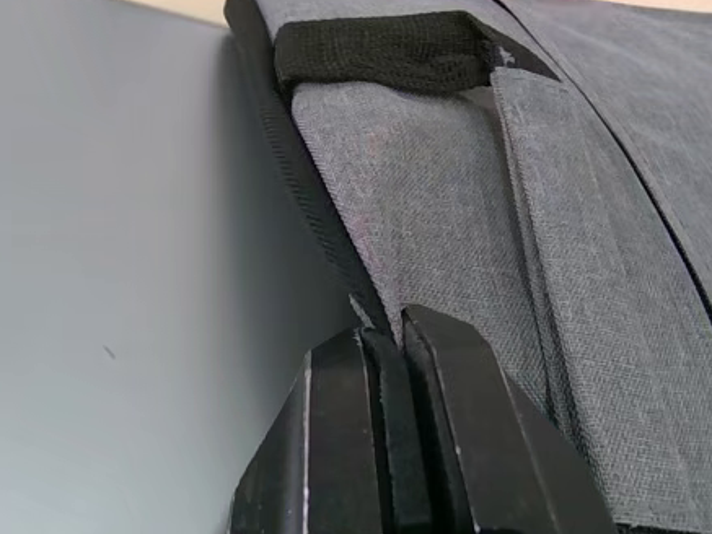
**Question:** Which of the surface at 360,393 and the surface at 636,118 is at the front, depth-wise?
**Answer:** The surface at 360,393.

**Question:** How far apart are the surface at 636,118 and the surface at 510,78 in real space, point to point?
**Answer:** 5.2cm.

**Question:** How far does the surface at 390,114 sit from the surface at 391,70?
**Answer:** 1.4cm.

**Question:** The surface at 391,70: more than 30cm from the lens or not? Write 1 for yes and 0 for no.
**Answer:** 0

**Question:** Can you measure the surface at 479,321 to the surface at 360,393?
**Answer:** 4.1cm.

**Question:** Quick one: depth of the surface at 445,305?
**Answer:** 10.5cm.

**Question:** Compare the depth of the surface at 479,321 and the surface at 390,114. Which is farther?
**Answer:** The surface at 390,114.

